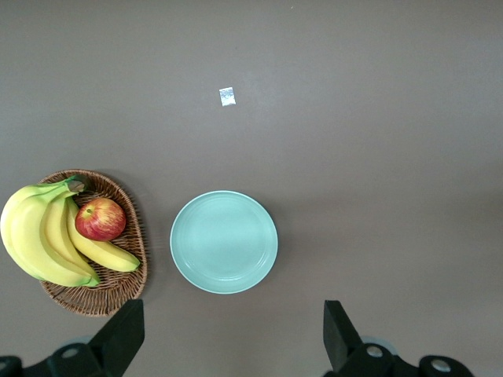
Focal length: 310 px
Looking at the red apple and the brown wicker basket, the camera sits closer to the red apple.
From where the picture was taken, the plate located at (224, 235) is about 22.8 inches away.
The true width of the plate located at (224, 235) is 7.8 inches.
